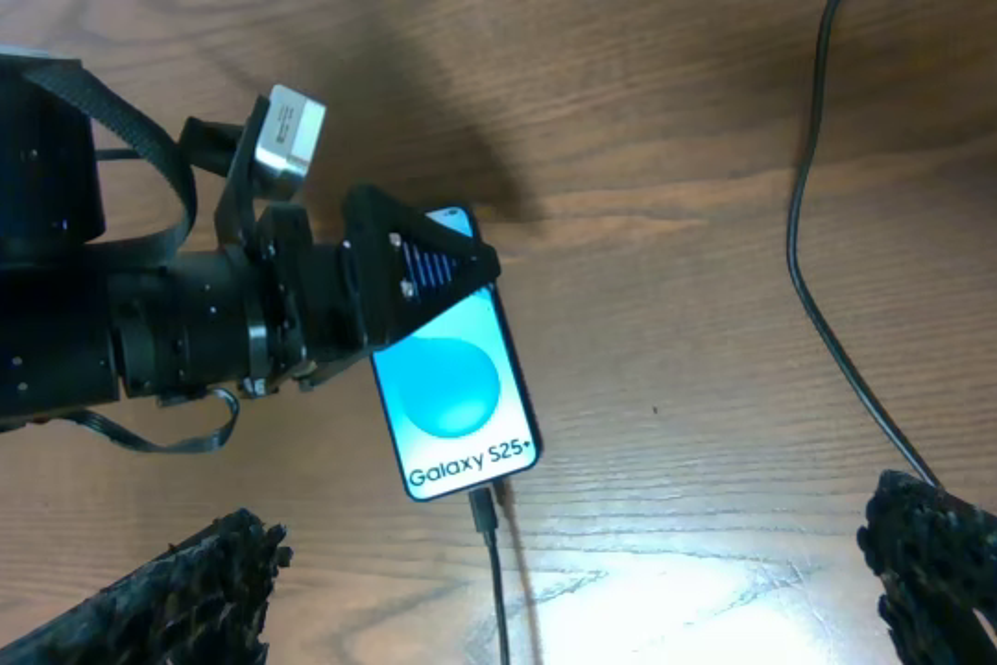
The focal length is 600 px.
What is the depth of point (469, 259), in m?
0.277
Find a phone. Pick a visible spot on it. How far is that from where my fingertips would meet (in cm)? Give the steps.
Where the fingertips would meet: at (543, 549), depth ~ 9.5 cm
Phone: at (462, 425), depth ~ 32.7 cm
Ahead = object depth - fingertip depth = 32.7 - 9.5 = 23.2 cm
Right of the fingertips ~ -4.4 cm
Down from the fingertips ~ 1.7 cm
Distance = sqrt(ahead**2 + right**2 + down**2) = sqrt(23.2**2 + (-4.4)**2 + 1.7**2) = 23.7 cm
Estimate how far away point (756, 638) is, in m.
0.302
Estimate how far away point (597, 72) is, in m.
0.339
